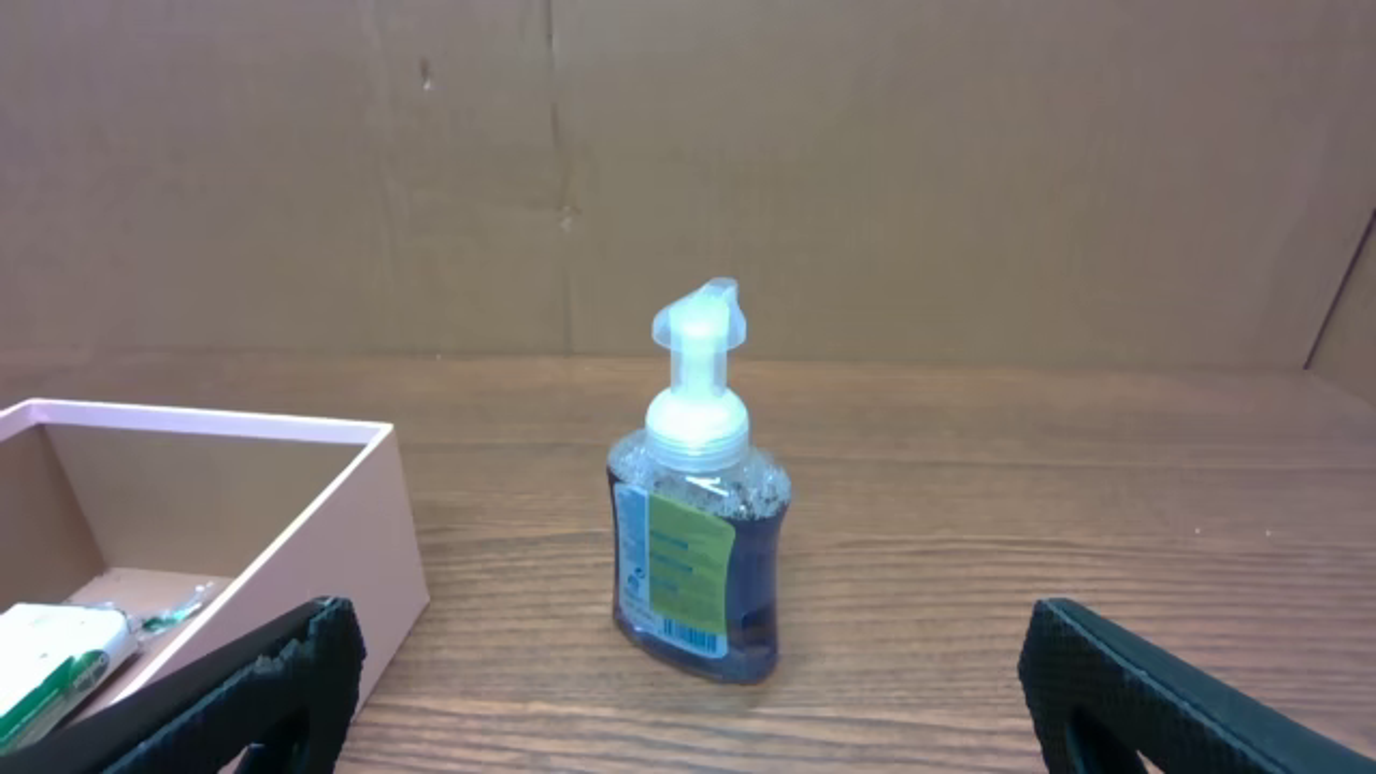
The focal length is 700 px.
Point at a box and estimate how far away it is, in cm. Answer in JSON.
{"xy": [160, 497], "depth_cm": 34.6}
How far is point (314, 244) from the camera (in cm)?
59.9
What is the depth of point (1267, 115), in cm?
53.2
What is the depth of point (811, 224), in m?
0.581
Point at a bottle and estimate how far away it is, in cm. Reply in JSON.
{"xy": [699, 486], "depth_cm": 27.6}
